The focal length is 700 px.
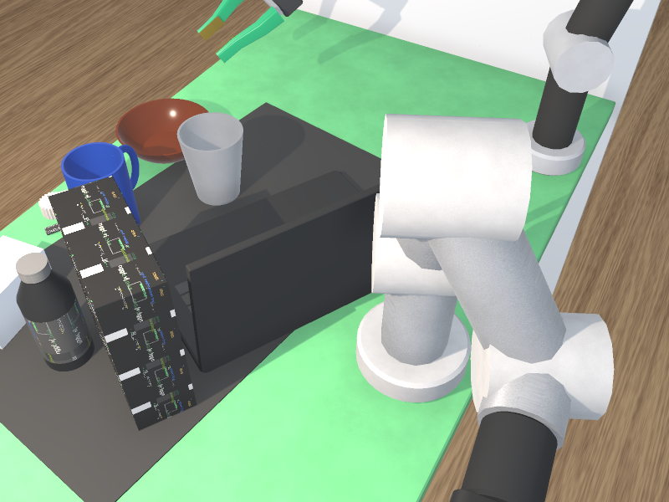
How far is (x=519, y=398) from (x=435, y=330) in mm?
145

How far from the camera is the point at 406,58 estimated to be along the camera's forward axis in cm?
123.9

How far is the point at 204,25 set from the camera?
95.6 centimetres

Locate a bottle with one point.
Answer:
(53,314)

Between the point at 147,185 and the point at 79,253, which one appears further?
the point at 147,185

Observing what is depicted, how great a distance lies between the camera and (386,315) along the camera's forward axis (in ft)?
2.385

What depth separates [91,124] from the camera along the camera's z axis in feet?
7.551

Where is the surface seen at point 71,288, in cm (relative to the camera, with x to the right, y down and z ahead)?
(-27.1, 3.8, 72.6)

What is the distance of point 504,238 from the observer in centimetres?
52.9

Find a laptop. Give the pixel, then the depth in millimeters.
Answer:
(268, 267), 683 millimeters

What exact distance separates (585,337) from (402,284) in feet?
0.536

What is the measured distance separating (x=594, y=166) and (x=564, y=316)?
708 millimetres

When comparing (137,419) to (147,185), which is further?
(147,185)

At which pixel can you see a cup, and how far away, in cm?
(214, 165), 90.3 cm

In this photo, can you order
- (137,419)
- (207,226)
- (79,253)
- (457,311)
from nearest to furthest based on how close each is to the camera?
1. (79,253)
2. (137,419)
3. (457,311)
4. (207,226)

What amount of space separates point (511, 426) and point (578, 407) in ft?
0.245

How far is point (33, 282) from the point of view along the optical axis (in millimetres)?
687

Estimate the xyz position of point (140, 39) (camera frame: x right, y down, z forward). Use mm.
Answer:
(-734, -801, 2674)

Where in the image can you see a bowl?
(156, 129)

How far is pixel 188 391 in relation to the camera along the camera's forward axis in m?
0.724

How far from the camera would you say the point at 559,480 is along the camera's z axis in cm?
147.1
